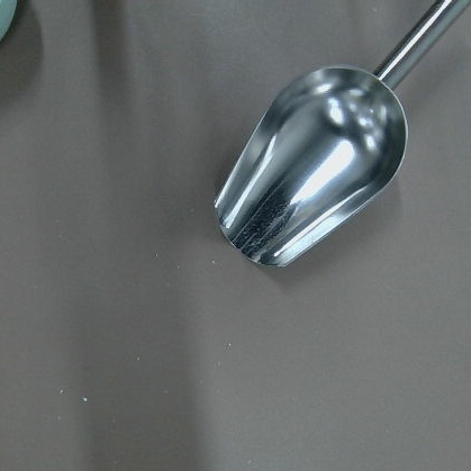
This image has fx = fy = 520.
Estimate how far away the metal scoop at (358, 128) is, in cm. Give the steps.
True size ≈ 9.2 cm
Edges: (290, 83), (403, 158)
Size in the image = sqrt((403 - 290)^2 + (158 - 83)^2) = 136 px
Depth = focal length * true size / size in the image = 520 * 9.2 / 136 = 35.2 cm
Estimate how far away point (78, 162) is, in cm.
40.3
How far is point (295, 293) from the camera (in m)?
0.38
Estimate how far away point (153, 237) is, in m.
0.40
